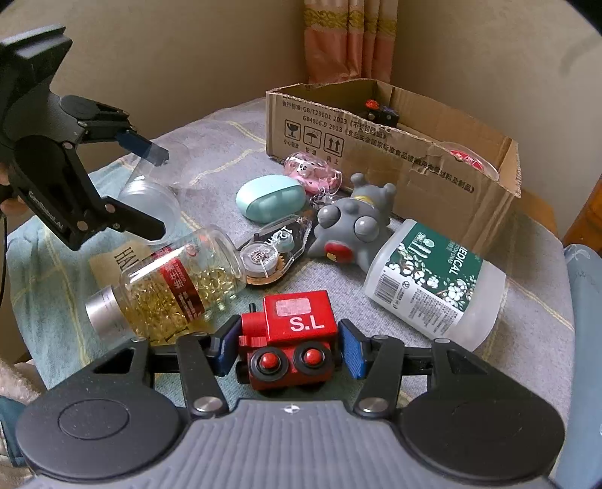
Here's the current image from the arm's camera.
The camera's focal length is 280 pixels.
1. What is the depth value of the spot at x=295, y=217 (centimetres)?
It's roughly 22.1 cm from the lens.
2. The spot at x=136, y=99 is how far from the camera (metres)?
It's 0.461 m away.
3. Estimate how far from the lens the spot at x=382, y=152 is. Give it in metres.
It's 0.211 m away.
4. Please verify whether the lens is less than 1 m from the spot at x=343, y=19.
Yes.
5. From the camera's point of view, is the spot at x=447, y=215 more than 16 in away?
No.
